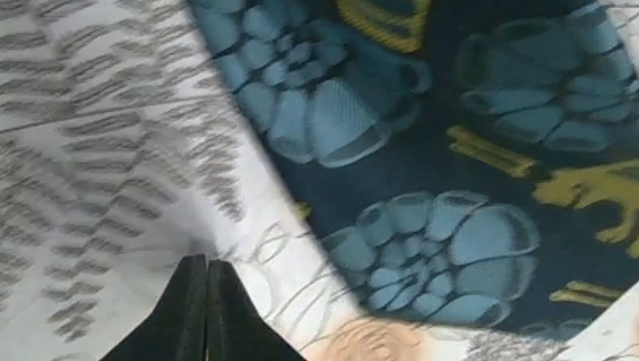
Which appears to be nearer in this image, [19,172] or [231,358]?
[231,358]

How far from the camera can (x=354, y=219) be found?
0.489 ft

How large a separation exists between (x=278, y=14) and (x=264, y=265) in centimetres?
6.0

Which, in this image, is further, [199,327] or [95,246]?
[95,246]

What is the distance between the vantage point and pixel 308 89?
13.2cm

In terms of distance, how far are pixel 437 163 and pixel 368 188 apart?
0.02 metres

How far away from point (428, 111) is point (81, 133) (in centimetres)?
6.7

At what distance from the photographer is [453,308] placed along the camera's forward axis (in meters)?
0.16

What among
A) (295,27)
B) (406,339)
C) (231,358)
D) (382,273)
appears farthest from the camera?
(406,339)

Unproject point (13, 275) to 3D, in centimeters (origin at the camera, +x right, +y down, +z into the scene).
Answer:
(-6.4, 2.0, 13.5)

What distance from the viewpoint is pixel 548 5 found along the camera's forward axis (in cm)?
10.0

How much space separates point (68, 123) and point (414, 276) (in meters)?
0.08

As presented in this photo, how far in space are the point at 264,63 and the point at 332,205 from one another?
0.04 meters

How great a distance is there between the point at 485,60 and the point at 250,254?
0.07 m

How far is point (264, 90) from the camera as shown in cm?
13.8

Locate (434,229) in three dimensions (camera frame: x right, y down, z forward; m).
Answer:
(0.023, 0.010, 0.144)

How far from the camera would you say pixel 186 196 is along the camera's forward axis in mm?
145

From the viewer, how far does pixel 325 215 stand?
0.497ft

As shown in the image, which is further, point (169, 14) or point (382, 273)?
point (382, 273)

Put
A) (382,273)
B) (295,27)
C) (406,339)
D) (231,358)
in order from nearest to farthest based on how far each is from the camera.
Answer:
(231,358) < (295,27) < (382,273) < (406,339)

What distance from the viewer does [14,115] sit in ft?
0.41

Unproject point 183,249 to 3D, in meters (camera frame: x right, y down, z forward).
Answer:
(-0.030, 0.015, 0.148)

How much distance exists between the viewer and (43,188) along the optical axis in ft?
0.43
